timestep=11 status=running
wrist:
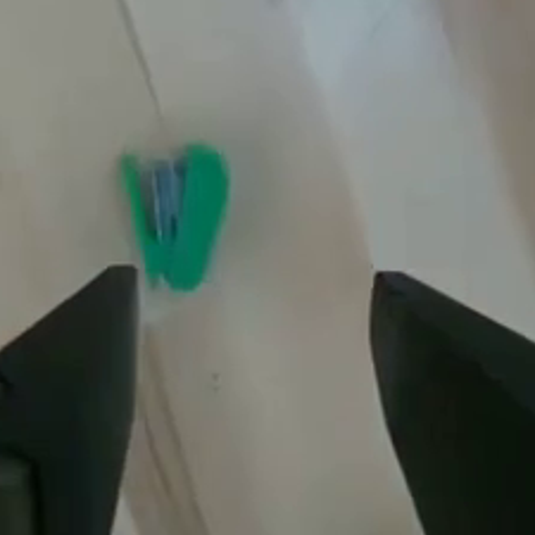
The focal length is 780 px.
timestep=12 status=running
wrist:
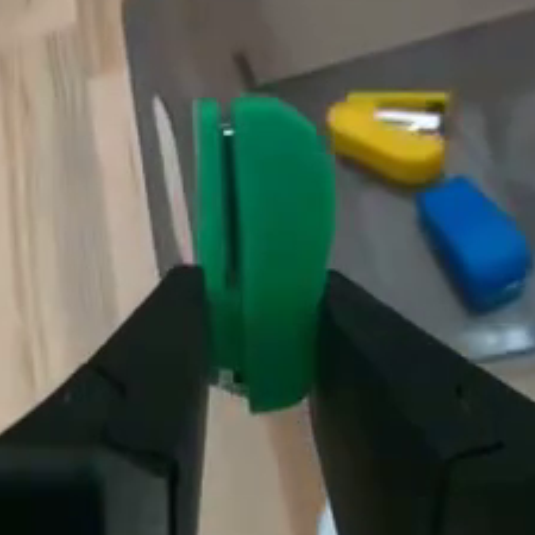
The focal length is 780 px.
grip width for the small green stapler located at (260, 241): 16 millimeters
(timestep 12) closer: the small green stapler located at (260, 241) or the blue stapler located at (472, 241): the small green stapler
